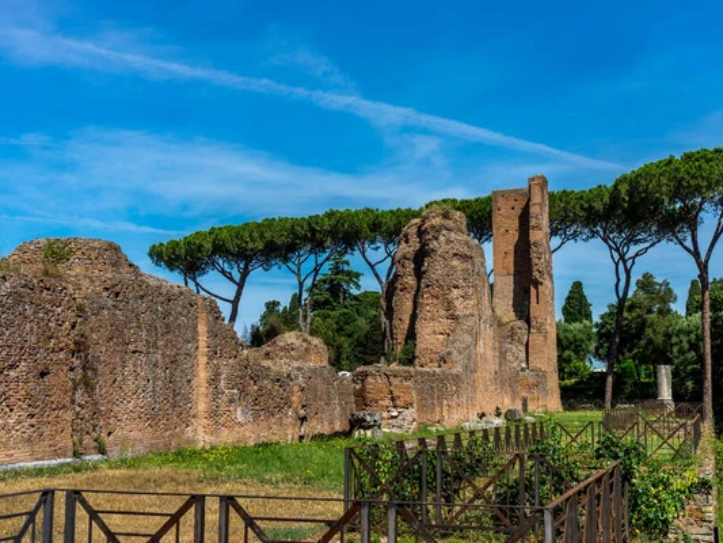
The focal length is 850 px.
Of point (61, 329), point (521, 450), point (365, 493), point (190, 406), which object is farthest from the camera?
point (190, 406)

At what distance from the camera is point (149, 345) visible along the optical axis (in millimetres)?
14108

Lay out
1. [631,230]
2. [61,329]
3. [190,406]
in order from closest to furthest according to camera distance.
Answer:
[61,329] → [190,406] → [631,230]

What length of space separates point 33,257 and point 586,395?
3560cm

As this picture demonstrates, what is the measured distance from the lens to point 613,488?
6.49m

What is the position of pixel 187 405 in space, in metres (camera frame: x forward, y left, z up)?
(15.04, 3.06, -2.36)

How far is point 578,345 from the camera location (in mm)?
53849

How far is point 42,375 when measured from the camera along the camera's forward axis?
11742 mm

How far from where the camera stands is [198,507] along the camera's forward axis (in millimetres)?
5255

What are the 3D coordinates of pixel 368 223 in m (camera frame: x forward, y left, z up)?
(40.47, -0.32, 2.28)

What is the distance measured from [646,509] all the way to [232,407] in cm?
915

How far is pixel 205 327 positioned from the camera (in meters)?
15.6

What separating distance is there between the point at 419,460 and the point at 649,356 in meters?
40.5

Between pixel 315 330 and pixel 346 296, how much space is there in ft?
24.1

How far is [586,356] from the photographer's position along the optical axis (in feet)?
179

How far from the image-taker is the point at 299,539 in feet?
24.3

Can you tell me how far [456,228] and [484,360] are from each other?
4555 mm

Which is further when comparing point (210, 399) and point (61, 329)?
point (210, 399)

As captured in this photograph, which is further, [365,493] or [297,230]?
[297,230]

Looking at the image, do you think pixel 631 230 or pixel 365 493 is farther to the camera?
pixel 631 230

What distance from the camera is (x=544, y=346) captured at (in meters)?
40.3

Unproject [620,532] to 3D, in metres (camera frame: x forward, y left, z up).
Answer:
(6.71, -2.03, -2.05)

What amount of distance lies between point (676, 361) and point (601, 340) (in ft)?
60.6
